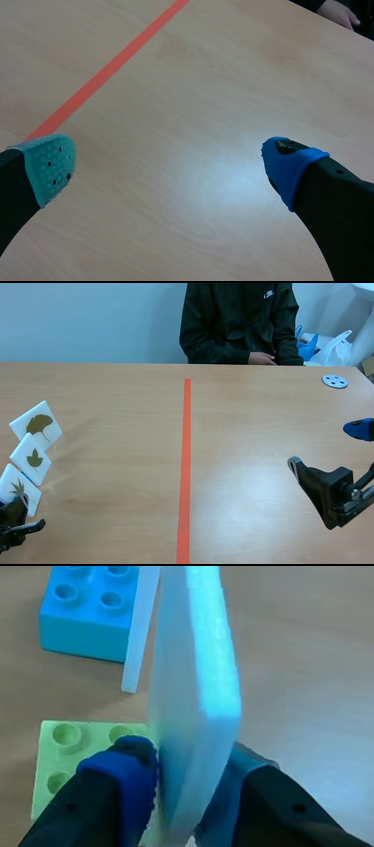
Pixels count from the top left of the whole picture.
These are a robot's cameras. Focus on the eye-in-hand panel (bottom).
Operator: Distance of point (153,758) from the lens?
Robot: 139 millimetres.
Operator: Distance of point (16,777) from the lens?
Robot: 143 millimetres.
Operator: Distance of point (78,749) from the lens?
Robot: 147 millimetres.
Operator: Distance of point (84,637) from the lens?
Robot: 165 millimetres.
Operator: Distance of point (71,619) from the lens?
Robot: 159 millimetres.
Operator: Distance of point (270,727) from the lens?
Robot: 176 millimetres.
